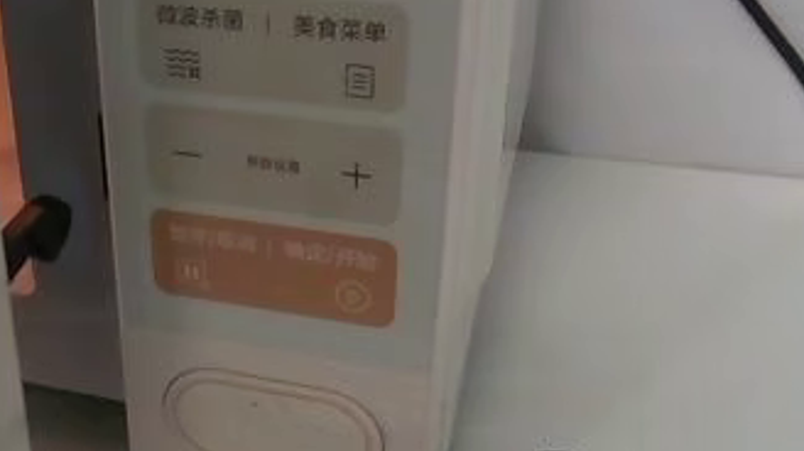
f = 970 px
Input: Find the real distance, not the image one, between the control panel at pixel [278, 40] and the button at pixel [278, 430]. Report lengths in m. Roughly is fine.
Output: 0.10 m
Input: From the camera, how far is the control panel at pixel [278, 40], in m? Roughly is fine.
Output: 0.20 m
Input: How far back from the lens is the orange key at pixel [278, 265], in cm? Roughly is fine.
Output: 22 cm
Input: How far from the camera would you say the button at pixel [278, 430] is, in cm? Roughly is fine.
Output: 25 cm
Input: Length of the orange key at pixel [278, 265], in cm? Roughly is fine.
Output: 6 cm
